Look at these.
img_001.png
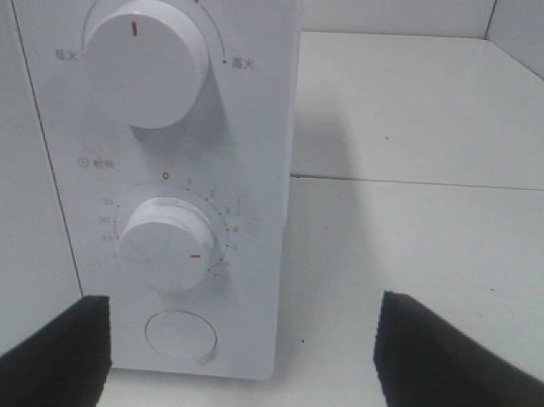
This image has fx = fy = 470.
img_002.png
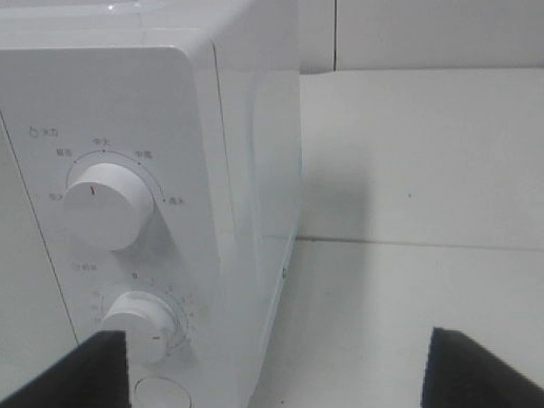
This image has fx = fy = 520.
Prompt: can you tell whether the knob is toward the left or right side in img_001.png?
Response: Left

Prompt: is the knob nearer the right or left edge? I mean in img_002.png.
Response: Left

